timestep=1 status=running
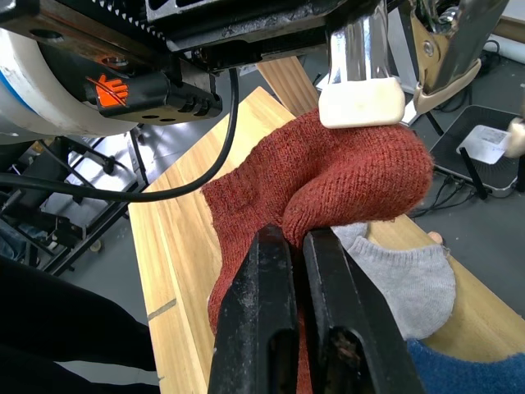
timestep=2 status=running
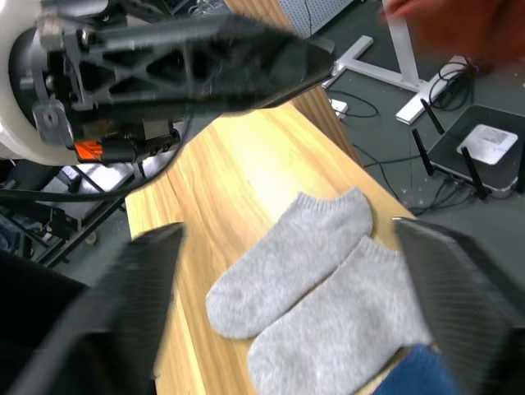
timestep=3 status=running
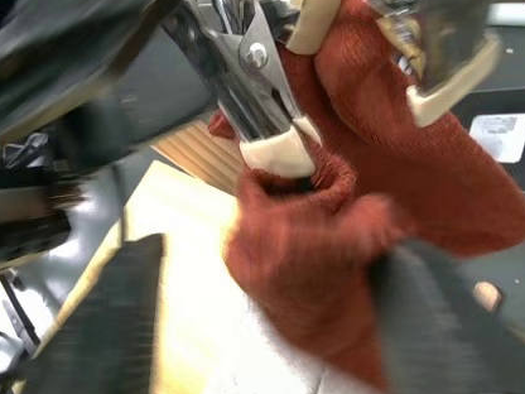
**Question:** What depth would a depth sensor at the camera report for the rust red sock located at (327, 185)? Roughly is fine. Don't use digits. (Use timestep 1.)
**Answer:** Eight centimetres

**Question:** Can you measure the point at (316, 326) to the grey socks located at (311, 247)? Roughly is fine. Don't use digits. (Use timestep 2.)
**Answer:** Six centimetres

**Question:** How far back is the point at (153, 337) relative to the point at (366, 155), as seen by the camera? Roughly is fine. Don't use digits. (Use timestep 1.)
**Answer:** Twenty-eight centimetres

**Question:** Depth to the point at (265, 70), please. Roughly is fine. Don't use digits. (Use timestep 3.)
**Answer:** Ten centimetres

